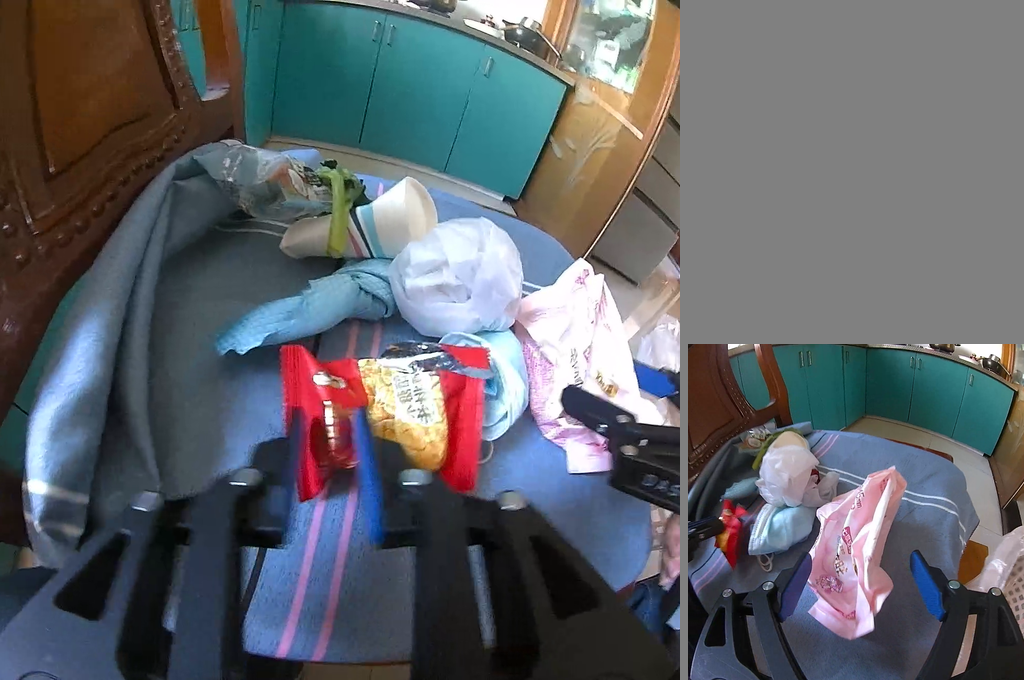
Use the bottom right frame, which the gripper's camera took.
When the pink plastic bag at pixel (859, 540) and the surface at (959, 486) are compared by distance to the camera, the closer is the pink plastic bag at pixel (859, 540).
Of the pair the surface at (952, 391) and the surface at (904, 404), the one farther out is the surface at (904, 404).
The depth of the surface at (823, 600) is 0.109m.
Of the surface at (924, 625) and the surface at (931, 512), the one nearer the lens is the surface at (924, 625).
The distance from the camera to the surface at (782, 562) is 0.148m.
